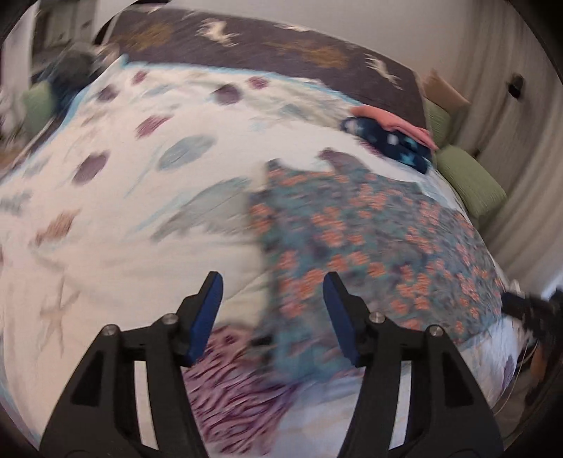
<question>Can you tell how far the shell-print bedspread at 106,247 is from the camera? Round it.</question>
<answer>21 cm</answer>
